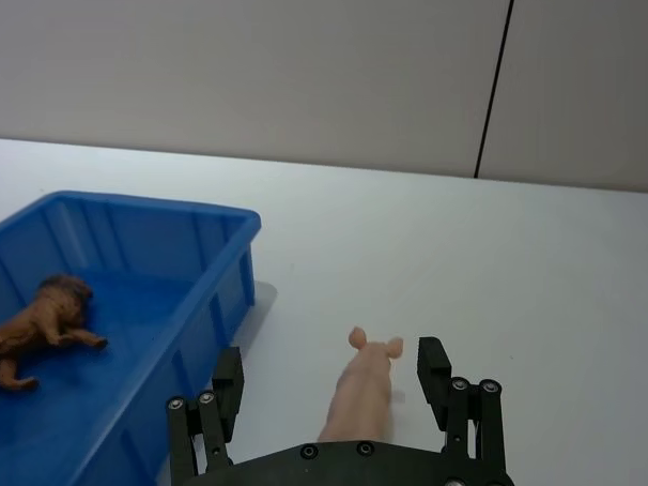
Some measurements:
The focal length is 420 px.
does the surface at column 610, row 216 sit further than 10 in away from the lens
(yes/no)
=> yes
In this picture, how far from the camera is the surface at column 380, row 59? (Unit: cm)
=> 47.6
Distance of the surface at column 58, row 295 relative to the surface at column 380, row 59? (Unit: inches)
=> 15.6
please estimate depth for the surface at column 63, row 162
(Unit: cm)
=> 55.3
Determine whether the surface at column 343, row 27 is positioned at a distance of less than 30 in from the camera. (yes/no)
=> yes
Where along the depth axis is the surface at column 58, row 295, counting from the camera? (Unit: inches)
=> 11.1
